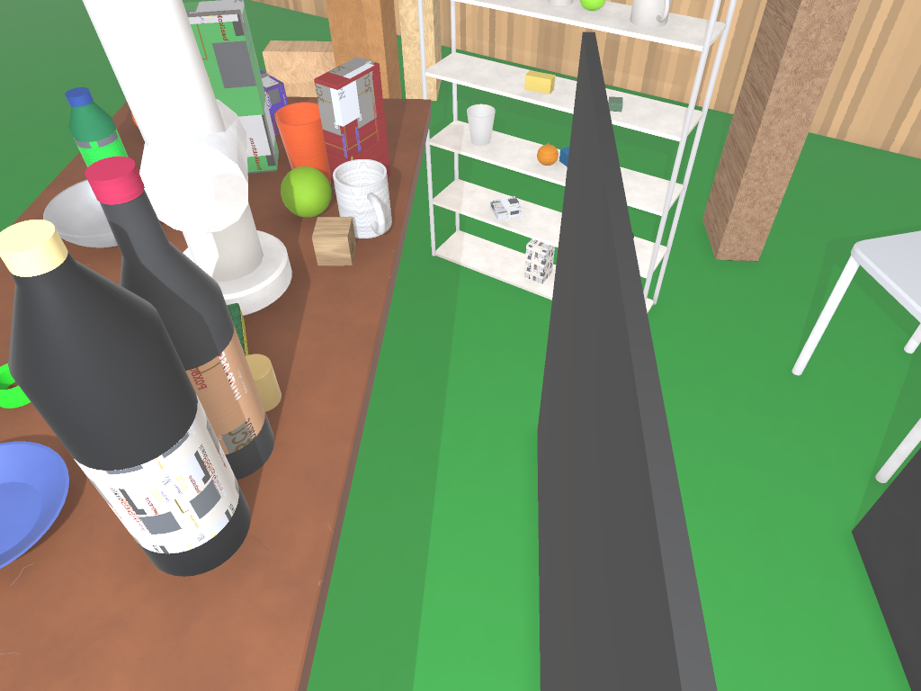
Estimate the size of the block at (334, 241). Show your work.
True size ≈ 5.9 cm
Endpoints: (334, 217), (334, 264)
Size in pixels = 264 − 217 = 47 px
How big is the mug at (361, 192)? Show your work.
True size ≈ 10.4 cm
Endpoints: (357, 159), (368, 237)
Size in pixels = √((368 − 357)² + (237 − 159)²) = 79 px
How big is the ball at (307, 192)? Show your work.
True size ≈ 6.4 cm
Endpoints: (288, 173), (324, 209)
Size in pixels = √((324 − 288)² + (209 − 173)²) = 51 px
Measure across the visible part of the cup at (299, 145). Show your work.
True size ≈ 5.2 cm
Endpoints: (285, 148), (323, 141)
Size in pixels = √((323 − 285)² + (148 − 141)²) = 39 px
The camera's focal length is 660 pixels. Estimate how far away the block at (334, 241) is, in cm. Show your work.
Distance = focal length × true size / size in pixels = 660 × 5.9 / 47 = 82.9 cm
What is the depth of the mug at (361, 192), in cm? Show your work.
Distance = focal length × true size / size in pixels = 660 × 10.4 / 79 = 86.9 cm
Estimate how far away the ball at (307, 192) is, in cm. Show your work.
Distance = focal length × true size / size in pixels = 660 × 6.4 / 51 = 82.8 cm
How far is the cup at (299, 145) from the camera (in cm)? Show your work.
Distance = focal length × true size / size in pixels = 660 × 5.2 / 39 = 88.0 cm
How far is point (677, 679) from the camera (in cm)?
38.3
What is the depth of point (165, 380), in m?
0.419
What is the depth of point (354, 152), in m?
0.882
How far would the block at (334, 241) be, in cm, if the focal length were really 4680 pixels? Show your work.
Distance = focal length × true size / size in pixels = 4680 × 5.9 / 47 = 587.5 cm
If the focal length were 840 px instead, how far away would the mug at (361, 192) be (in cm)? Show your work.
Distance = focal length × true size / size in pixels = 840 × 10.4 / 79 = 110.6 cm
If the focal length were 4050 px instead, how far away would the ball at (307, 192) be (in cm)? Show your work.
Distance = focal length × true size / size in pixels = 4050 × 6.4 / 51 = 508.2 cm
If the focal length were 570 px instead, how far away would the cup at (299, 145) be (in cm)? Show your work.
Distance = focal length × true size / size in pixels = 570 × 5.2 / 39 = 76.0 cm
